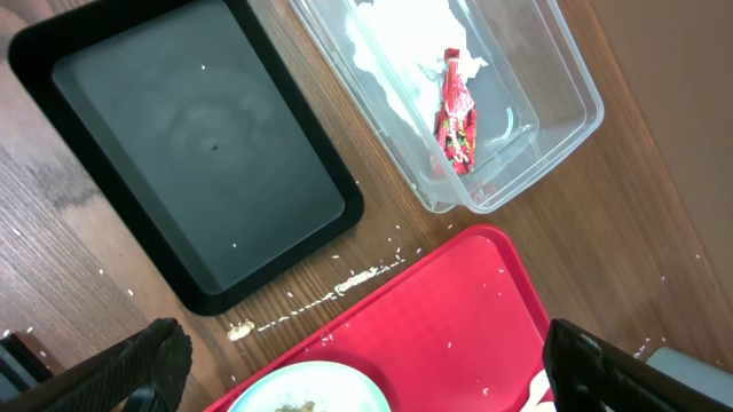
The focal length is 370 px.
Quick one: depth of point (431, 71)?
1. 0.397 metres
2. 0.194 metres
1
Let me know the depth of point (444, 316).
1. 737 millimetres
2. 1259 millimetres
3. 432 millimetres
3
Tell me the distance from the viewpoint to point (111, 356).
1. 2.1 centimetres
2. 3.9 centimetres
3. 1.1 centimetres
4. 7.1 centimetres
4
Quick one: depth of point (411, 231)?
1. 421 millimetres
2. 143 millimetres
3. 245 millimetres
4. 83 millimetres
1
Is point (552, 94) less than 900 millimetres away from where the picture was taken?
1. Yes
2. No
1
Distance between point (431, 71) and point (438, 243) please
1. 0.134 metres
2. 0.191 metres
2
